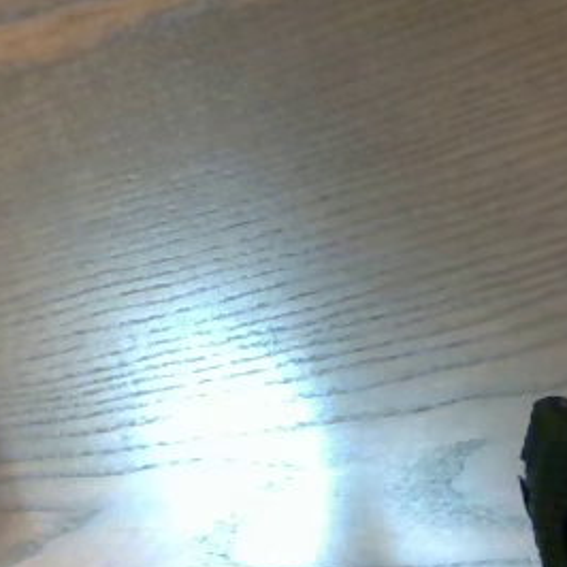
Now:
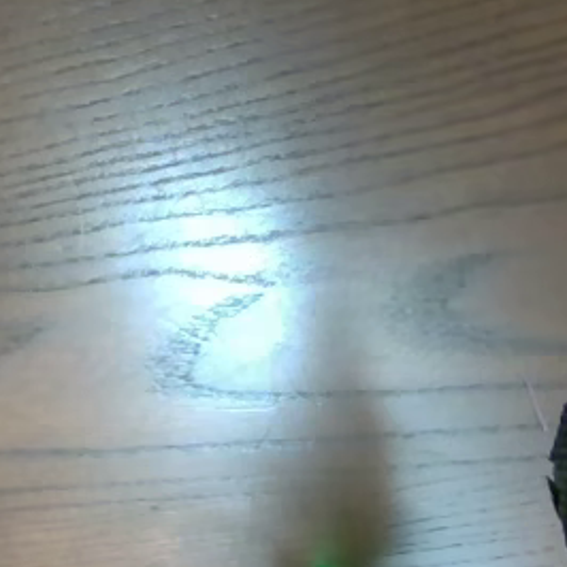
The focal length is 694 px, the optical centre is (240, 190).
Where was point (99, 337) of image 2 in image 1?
[148, 518]
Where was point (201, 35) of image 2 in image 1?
[237, 265]
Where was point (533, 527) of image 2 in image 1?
out of view
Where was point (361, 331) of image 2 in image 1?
[378, 510]
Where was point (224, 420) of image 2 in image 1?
out of view
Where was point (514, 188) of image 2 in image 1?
[497, 383]
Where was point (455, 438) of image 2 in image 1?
out of view
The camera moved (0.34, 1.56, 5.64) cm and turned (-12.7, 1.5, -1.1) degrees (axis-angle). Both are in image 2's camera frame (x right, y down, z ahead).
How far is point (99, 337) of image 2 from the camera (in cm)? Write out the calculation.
Same point in image 1: (148, 518)
Lens distortion: small
With the camera's turn undone = (148, 518) rotated by (12.7, -1.5, 1.1) degrees = (132, 344)
Parallax in x = 132 - 99 = 33 px
Pixels from centre = 132 - 240 = -108 px
Depth = (focal length * move right - pixels from centre * move ahead) / parallax = (694 * 0.34 - (-108) * 5.64) / 33 = (235.96 - (-609.12)) / 33 = 845.08 / 33 = 25.6 cm
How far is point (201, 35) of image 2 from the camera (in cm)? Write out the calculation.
Same point in image 1: (237, 265)
Lens distortion: small
With the camera's turn undone = (237, 265) rotated by (12.7, -1.5, 1.1) degrees = (219, 110)
Parallax in y = 110 - 35 = 75 px
Pixels from centre = 110 - 190 = -80 px
Depth = (focal length * move down - pixels from centre * move ahead) / parallax = (694 * 1.56 - (-80) * 5.64) / 75 = (1082.64 - (-451.2)) / 75 = 1533.84 / 75 = 20.5 cm
